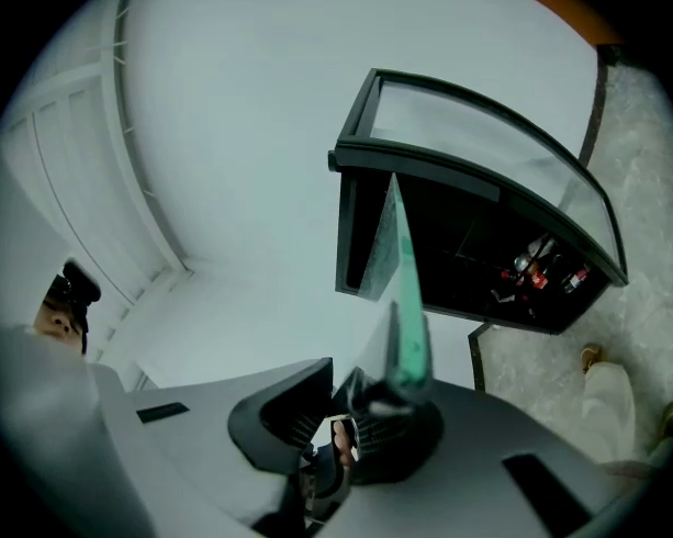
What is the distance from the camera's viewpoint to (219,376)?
2.498ft

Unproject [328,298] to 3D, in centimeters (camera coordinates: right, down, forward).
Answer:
(-5.3, 19.9, 111.2)

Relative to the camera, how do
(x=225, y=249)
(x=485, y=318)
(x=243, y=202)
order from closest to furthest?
(x=485, y=318), (x=243, y=202), (x=225, y=249)

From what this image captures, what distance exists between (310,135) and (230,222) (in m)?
0.691

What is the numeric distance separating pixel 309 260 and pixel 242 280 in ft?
2.342

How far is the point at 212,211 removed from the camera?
86.0 cm

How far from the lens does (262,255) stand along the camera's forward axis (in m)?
0.994

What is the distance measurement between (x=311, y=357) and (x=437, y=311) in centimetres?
75.8

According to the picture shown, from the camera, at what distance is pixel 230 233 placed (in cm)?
94.3

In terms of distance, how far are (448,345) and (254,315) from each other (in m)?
1.353

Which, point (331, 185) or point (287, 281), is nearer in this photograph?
point (331, 185)

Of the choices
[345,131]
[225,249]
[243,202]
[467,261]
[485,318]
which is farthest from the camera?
[225,249]

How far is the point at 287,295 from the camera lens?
1168mm

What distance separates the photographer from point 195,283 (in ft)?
4.019

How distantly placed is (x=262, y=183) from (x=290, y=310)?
79.0cm

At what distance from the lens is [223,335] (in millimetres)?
940

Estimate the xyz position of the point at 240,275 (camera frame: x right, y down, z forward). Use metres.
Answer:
(-0.764, 0.045, 1.222)

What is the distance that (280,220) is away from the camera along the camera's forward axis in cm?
79.2

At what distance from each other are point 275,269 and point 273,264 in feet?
0.159

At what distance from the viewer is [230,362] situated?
0.826m

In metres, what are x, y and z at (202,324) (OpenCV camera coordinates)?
(-0.974, 0.392, 0.978)

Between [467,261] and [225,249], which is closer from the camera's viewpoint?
[467,261]

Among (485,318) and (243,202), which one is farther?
(243,202)
